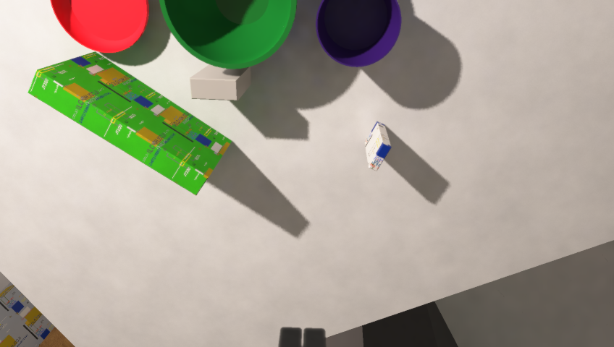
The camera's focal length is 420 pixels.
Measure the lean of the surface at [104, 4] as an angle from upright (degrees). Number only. 90
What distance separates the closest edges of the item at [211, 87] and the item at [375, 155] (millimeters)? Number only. 138
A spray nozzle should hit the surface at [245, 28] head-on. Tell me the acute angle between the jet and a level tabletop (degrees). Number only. 46
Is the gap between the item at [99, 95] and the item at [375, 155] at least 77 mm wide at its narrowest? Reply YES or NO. YES
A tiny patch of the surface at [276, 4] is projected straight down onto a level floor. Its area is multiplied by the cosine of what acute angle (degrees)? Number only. 48
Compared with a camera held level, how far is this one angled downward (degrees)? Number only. 64
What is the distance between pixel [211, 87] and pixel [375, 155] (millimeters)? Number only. 165
